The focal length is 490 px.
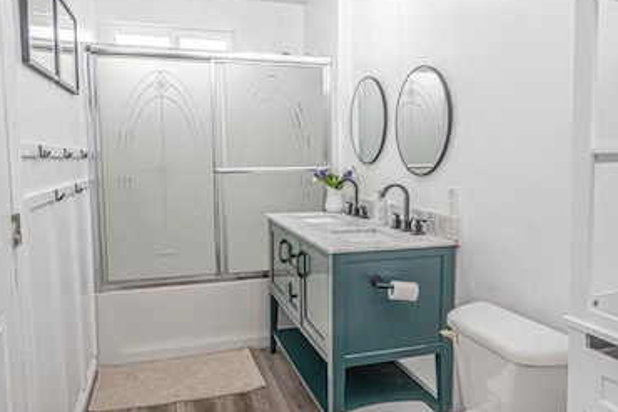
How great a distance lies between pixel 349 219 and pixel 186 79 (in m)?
1.39

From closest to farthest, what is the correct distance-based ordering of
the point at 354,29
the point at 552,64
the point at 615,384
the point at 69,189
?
the point at 615,384, the point at 552,64, the point at 69,189, the point at 354,29

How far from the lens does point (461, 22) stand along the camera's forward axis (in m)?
1.98

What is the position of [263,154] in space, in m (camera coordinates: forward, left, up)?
(3.34, 0.31, 0.36)

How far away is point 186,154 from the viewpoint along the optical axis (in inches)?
126

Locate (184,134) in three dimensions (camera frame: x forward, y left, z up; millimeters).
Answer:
(3180, 799, 466)

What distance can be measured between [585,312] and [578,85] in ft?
1.67

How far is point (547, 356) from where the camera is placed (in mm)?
1320

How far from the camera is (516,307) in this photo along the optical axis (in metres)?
1.73

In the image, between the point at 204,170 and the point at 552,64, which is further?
the point at 204,170

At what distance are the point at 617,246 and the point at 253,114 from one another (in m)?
2.42

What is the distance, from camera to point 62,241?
7.06ft

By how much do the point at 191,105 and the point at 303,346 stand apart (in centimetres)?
168

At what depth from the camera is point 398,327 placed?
6.66ft

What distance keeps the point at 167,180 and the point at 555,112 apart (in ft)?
7.79

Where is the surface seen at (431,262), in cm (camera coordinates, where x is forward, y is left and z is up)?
(203, -52, -24)

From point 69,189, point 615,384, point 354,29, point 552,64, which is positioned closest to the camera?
point 615,384

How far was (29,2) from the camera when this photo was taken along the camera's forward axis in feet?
5.27

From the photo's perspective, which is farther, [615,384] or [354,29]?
[354,29]

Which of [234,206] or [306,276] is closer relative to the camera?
[306,276]

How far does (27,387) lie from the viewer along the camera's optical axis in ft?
5.13

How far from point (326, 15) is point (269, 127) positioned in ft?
2.89

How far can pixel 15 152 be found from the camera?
4.77 feet
